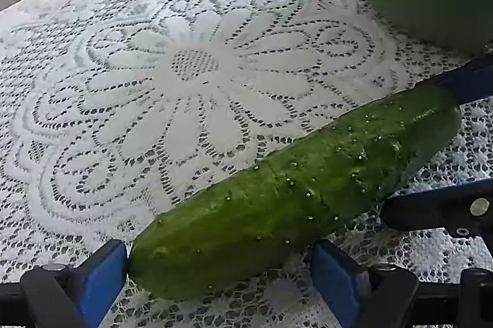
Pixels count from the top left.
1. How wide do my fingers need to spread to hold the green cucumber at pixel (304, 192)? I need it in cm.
~3.4cm
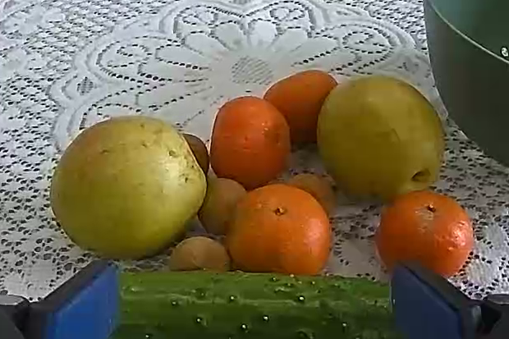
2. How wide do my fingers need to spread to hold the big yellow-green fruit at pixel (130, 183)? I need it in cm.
~6.7cm
